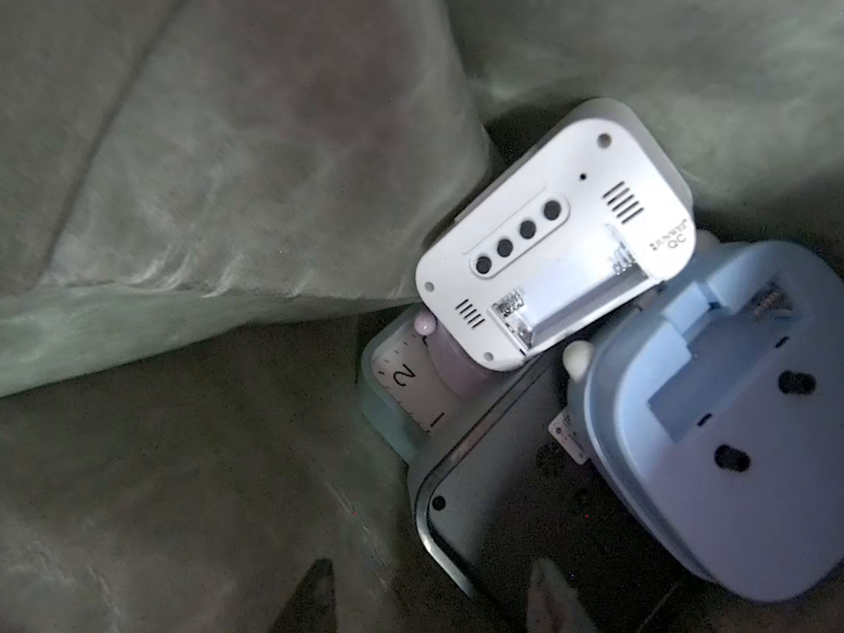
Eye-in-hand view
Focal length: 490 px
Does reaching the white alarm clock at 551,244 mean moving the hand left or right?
Right.
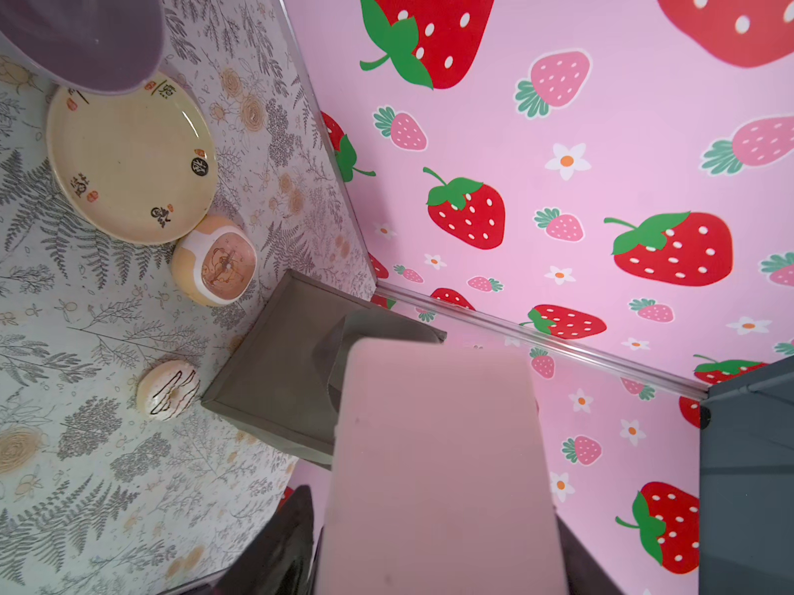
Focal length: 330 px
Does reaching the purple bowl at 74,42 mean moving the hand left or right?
Left.
